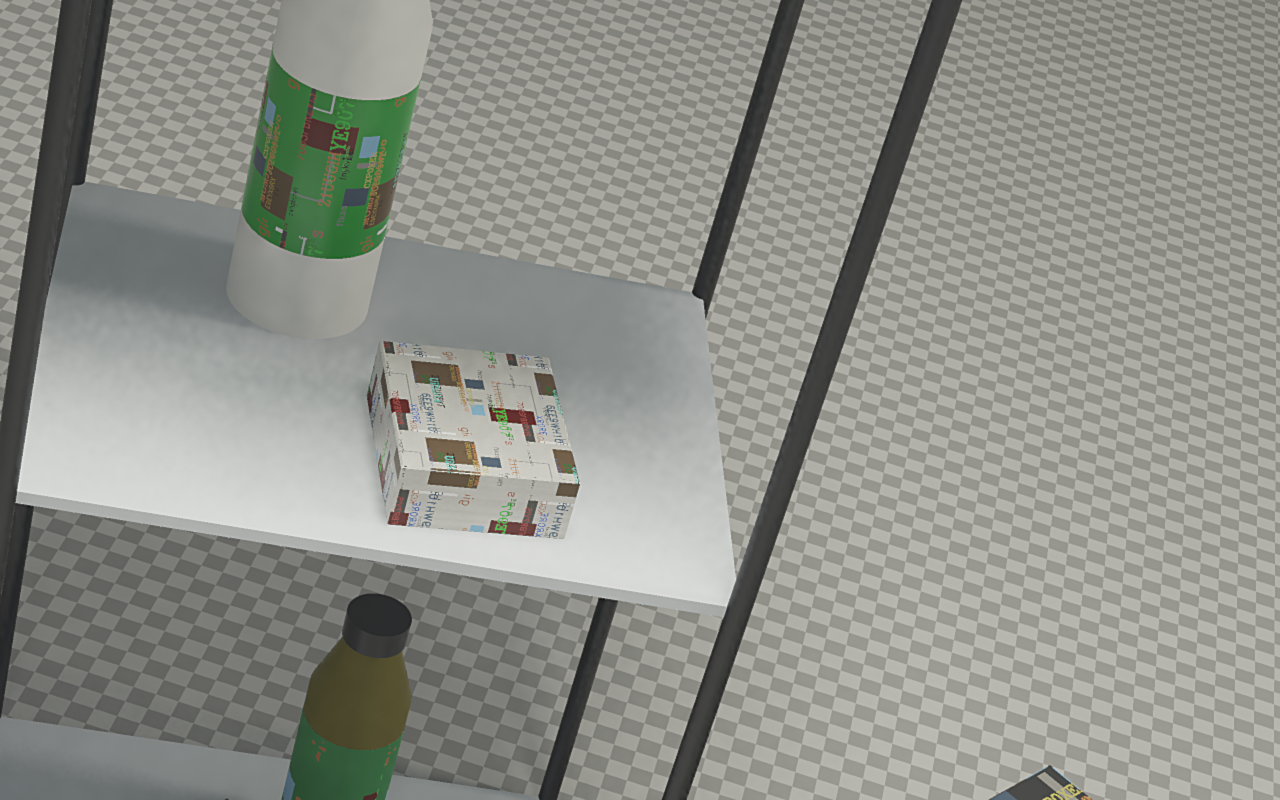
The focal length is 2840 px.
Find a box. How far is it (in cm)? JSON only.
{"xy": [471, 441], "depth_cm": 109.1}
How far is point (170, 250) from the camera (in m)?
1.200
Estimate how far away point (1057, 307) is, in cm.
199.2
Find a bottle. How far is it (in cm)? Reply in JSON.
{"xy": [355, 708], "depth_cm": 129.8}
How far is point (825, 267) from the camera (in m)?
1.959
